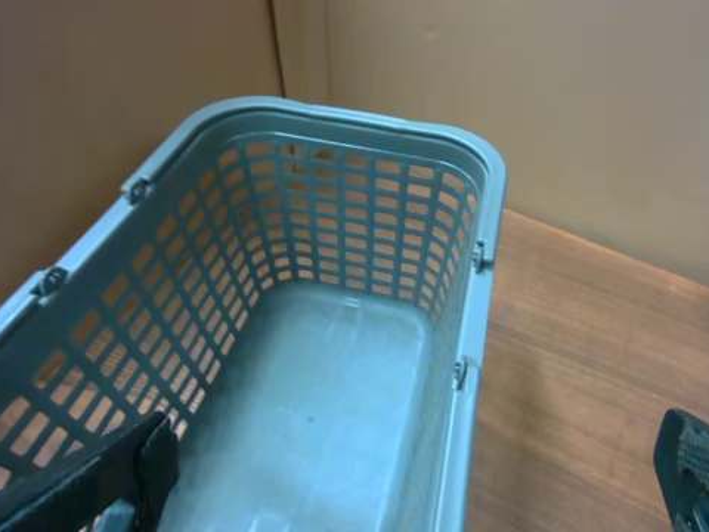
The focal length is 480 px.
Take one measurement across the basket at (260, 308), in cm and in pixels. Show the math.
Actual size ≈ 30.4 cm
Edges: (9, 300), (485, 331)
Apparent size = √((485 − 9)² + (331 − 300)²) = 477 px
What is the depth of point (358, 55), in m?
0.790
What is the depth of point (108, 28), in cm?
49.2
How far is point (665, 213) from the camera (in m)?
0.713
